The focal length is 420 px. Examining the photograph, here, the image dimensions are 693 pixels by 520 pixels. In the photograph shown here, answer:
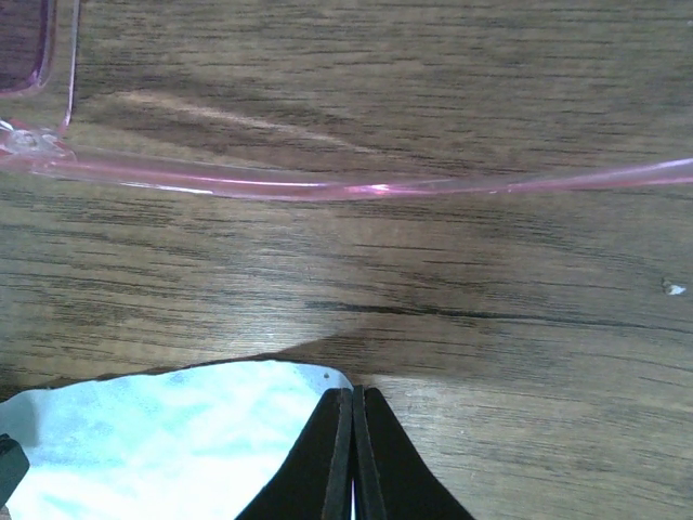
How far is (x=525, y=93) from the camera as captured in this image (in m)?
0.085

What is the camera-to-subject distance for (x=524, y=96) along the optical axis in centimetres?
8.5

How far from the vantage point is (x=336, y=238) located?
0.099 m

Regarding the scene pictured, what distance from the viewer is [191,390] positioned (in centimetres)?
11.4

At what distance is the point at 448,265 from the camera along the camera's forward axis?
97 mm

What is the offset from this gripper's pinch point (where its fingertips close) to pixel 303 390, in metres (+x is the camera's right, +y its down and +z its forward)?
(-0.012, 0.000, 0.016)

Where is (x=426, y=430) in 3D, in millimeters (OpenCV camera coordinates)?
(21, 45, 110)

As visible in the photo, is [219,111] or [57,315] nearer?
[219,111]

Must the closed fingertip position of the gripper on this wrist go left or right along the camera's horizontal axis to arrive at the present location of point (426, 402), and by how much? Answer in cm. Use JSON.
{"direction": "right", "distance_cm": 1.9}

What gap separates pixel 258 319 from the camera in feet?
0.355

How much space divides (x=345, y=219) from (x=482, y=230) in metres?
0.031

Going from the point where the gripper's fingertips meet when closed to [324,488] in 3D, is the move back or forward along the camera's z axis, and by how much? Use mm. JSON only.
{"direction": "back", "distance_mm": 38}

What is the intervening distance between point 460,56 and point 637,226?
0.169 feet

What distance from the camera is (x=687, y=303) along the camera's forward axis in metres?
0.091

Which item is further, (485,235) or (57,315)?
(57,315)

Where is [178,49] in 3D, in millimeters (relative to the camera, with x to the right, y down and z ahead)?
(-37, -47, 93)

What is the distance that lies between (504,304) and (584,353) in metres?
0.022

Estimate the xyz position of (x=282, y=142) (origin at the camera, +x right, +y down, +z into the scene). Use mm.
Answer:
(-14, -26, 95)

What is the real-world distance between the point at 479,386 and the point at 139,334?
91mm

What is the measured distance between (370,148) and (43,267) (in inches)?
3.70

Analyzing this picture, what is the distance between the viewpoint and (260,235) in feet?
0.334

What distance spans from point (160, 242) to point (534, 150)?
9.0 centimetres

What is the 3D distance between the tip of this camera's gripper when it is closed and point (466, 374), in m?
0.030

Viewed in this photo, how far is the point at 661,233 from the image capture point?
88 mm
